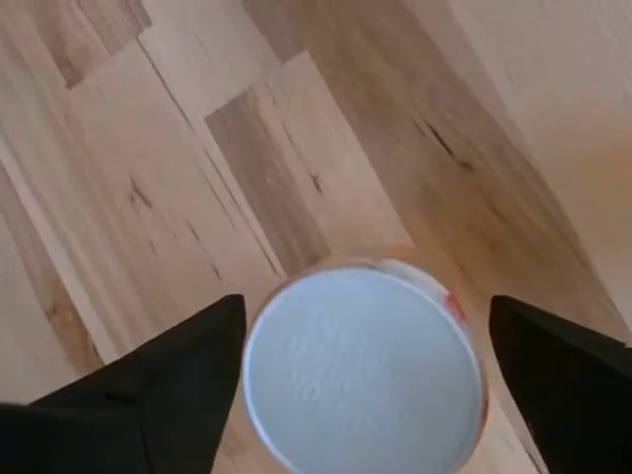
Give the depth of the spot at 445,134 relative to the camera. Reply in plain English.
The spot at 445,134 is at a depth of 13.3 centimetres.

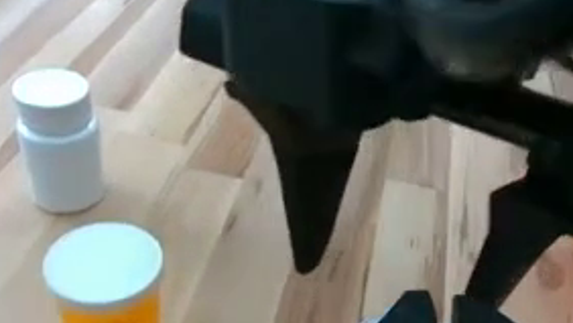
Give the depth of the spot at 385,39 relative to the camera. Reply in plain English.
The spot at 385,39 is at a depth of 13.9 centimetres.

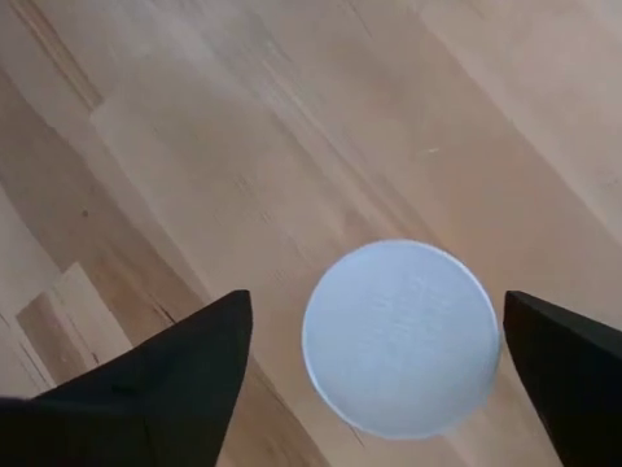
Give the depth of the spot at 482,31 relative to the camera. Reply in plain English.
The spot at 482,31 is at a depth of 15.1 centimetres.

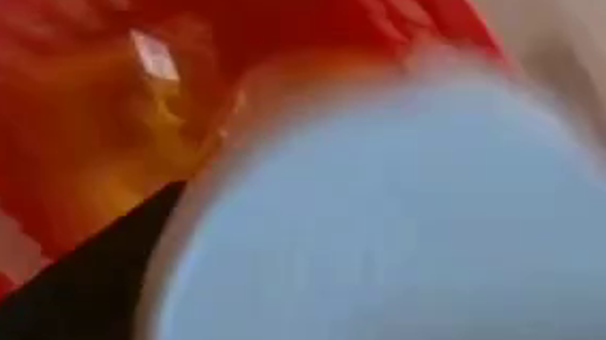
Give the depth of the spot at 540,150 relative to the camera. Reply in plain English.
The spot at 540,150 is at a depth of 6.1 centimetres.

